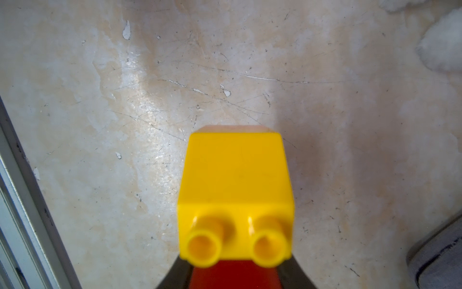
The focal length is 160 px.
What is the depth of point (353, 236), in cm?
19.4
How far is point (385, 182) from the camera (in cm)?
18.1
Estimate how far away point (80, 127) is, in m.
0.177
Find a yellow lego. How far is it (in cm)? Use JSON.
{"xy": [251, 225], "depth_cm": 6.0}
